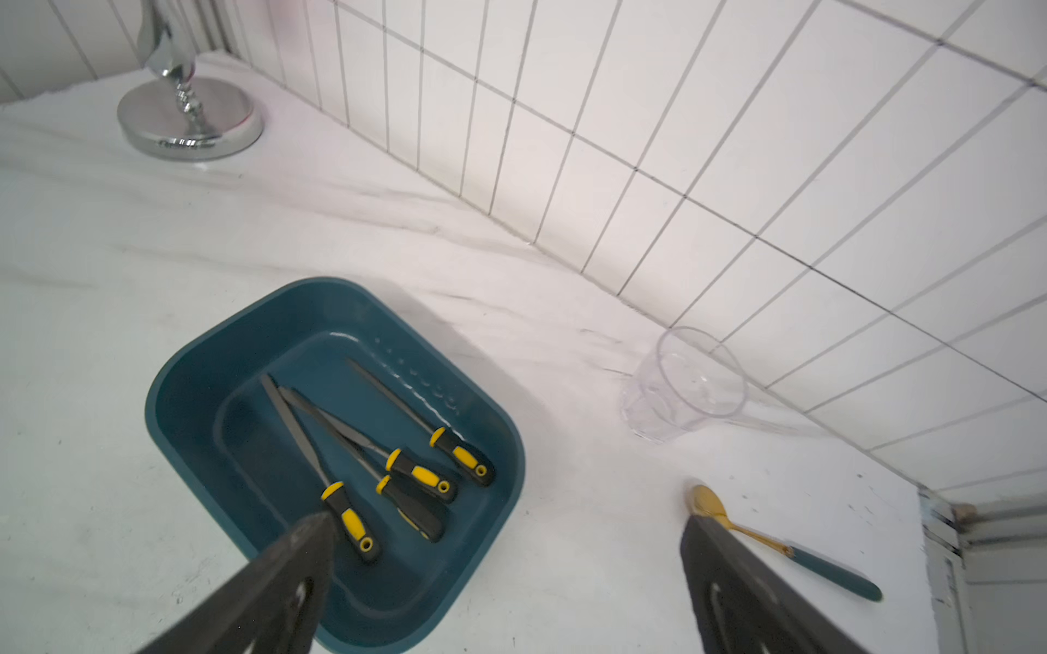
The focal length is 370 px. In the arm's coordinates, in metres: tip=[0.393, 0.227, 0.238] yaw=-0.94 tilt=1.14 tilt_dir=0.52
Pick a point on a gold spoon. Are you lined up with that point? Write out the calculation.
Gold spoon: pixel (792, 550)
Where the gripper would land, going straight down: (454, 589)
Offset right in the image ≈ 0.310 m
Offset up in the image ≈ 0.038 m
Image right, in the arm's axes = (cos(yaw), sin(yaw)) = (cos(-0.94), sin(-0.94)) = (0.590, -0.808)
Image up, in the arm's axes = (-sin(yaw), cos(yaw)) = (0.808, 0.590)
Move = offset right × image right + offset up × image up = 0.310 × (0.590, -0.808) + 0.038 × (0.808, 0.590) = (0.214, -0.228) m
Goal = tip + move = (0.393, 0.227) + (0.214, -0.228) = (0.607, -0.001) m
Length of the move = √(0.214² + (-0.228)²) = 0.313 m
Lined up (within 0.02 m)? 0.313 ≥ 0.02, so no
